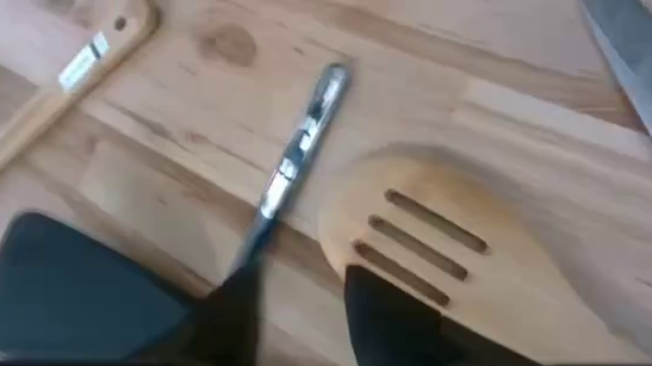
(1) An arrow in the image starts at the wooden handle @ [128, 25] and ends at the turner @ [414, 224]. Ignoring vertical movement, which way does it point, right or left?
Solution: right
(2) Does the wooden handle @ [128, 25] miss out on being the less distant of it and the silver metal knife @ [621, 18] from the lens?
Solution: yes
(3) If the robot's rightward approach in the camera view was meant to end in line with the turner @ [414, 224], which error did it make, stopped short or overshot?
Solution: stopped short
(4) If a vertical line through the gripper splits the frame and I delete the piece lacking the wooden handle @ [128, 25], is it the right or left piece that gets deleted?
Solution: right
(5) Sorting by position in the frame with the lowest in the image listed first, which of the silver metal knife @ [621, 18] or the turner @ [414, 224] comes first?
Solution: the turner
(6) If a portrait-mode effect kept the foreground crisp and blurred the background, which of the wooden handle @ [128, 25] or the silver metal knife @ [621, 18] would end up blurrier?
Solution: the wooden handle
